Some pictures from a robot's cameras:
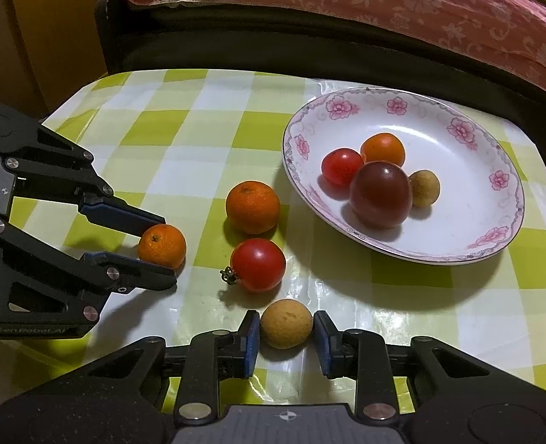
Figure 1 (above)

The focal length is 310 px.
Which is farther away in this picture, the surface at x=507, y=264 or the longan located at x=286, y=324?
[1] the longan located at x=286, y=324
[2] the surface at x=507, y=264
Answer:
[2]
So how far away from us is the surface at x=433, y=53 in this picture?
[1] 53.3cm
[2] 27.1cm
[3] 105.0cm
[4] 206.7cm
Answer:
[2]
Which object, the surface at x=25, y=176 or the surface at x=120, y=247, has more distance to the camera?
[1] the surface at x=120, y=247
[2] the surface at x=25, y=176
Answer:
[1]
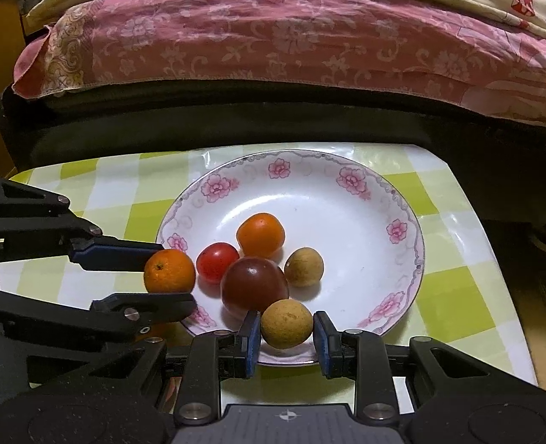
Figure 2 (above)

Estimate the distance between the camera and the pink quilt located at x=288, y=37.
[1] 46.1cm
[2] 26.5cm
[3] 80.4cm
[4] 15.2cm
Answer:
[2]
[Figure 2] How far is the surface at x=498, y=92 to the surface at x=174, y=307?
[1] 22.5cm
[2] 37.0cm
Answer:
[2]
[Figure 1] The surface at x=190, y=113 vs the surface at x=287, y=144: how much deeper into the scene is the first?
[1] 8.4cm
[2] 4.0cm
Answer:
[1]
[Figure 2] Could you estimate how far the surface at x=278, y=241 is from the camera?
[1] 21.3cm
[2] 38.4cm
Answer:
[1]
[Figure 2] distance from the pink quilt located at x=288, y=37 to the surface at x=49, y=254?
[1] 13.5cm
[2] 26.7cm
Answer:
[2]
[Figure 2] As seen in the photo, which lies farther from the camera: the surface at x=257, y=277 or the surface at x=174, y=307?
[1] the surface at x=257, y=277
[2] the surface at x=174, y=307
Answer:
[1]
